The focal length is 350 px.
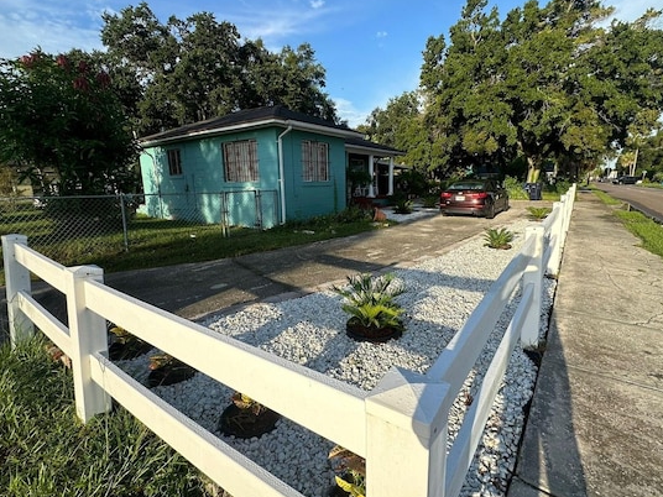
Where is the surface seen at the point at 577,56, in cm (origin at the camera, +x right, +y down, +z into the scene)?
(1485, -1163, 1995)

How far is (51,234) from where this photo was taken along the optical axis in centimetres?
819

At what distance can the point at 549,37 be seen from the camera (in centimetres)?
1795

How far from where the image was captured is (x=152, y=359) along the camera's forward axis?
9.44ft

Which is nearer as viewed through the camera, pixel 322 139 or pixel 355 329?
pixel 355 329

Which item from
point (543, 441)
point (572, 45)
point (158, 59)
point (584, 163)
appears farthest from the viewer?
point (584, 163)

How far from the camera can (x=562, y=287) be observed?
4.68 metres

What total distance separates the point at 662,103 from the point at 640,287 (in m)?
26.3

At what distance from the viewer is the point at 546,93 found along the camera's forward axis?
59.5 feet

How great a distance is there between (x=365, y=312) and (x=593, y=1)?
3301cm

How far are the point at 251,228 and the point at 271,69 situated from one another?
1919 cm

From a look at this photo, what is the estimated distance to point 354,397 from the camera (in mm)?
850

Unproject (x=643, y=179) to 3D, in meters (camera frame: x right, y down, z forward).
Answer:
(61.41, -13.50, 64.73)

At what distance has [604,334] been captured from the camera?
3238 millimetres

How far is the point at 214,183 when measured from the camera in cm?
1200

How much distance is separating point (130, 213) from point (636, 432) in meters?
10.3

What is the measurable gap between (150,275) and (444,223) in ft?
29.0

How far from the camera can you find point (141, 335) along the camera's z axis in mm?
1626

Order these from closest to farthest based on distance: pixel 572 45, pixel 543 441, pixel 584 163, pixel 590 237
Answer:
1. pixel 543 441
2. pixel 590 237
3. pixel 572 45
4. pixel 584 163

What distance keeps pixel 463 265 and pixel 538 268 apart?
3179 millimetres

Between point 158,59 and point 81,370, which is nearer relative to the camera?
point 81,370

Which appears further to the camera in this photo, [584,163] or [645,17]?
[584,163]

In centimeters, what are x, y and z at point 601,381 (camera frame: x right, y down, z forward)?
(200, 98, 250)
